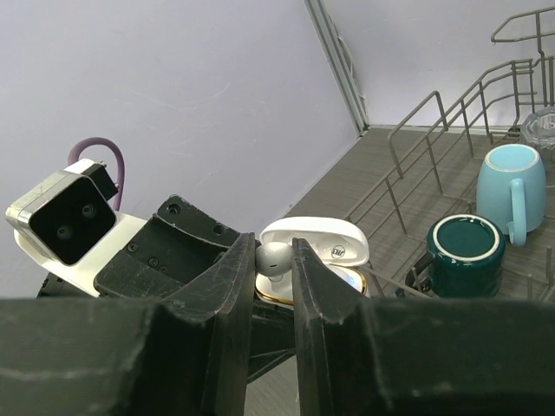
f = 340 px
farther-by the point at (263, 198) vs the point at (486, 78) (cm):
20.2
excess range of the point at (260, 179) relative to the point at (50, 123) (cm):
26.3
the point at (339, 259) depth from viewpoint (cm):
15.4
deeper of the point at (415, 139) and the point at (90, 131):
point at (415, 139)
the point at (50, 123) to the point at (486, 78) straight line (cm):
77.6
real distance the point at (339, 259) to the point at (263, 198) (cm):
68.4
straight-line distance the point at (415, 139) to the point at (90, 131) (cm):
66.7
